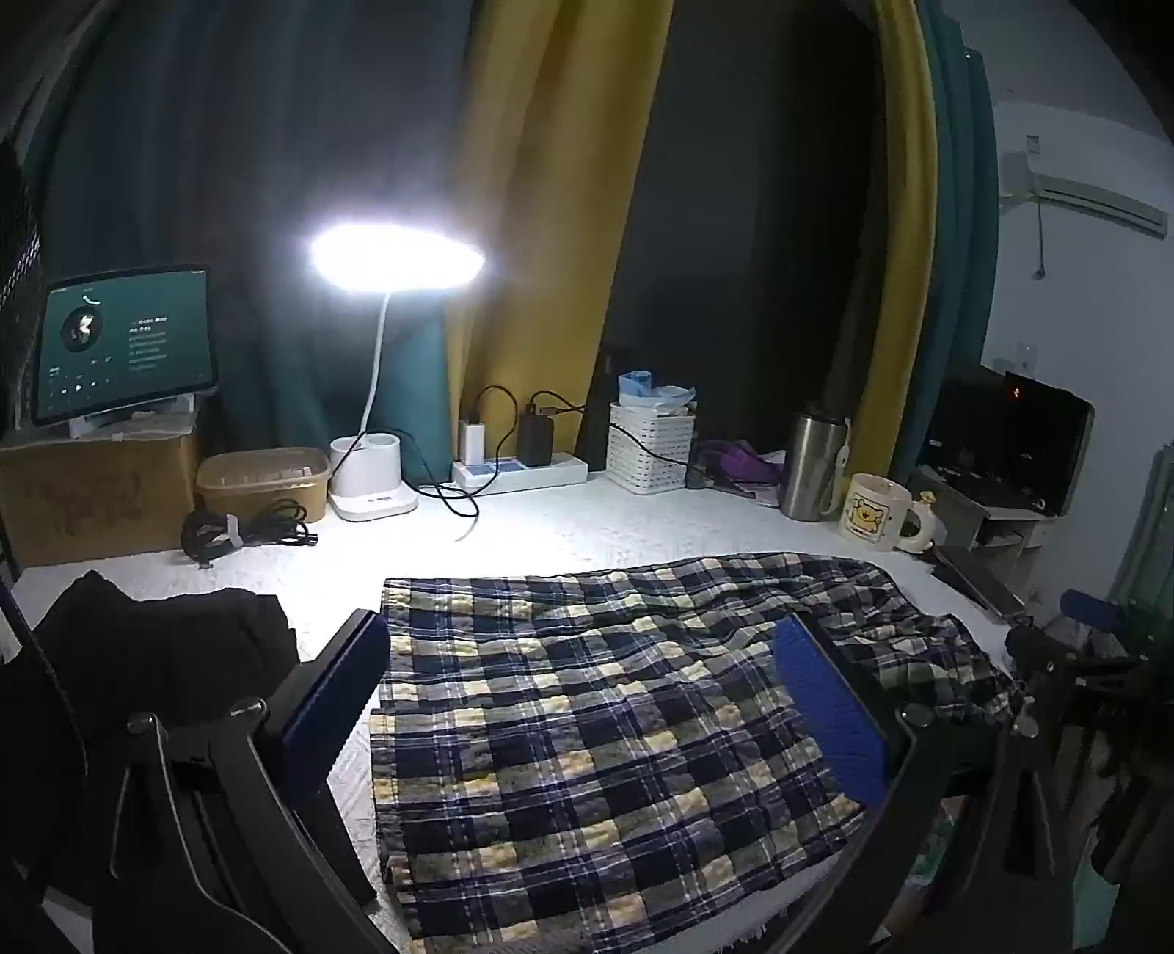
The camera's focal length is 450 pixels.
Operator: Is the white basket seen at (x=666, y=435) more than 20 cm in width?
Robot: nope
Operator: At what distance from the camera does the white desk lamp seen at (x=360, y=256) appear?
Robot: 31.5 cm
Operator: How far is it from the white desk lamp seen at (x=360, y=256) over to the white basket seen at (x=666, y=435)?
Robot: 44.5 cm
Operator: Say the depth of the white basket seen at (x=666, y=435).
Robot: 61.3 cm
